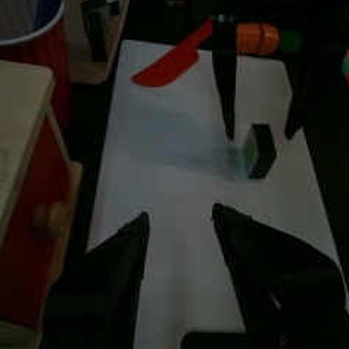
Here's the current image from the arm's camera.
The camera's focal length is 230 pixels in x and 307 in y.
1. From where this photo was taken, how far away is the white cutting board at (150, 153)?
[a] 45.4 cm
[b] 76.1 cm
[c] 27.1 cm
c
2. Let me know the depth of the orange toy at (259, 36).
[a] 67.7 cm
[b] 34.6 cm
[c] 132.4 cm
b
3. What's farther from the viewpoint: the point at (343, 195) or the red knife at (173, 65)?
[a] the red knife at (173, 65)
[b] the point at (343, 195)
a
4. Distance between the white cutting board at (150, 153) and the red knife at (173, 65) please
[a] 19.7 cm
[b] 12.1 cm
b
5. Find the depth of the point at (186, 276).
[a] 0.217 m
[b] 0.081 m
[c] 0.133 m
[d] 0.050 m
a
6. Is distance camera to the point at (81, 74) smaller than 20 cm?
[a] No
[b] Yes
a
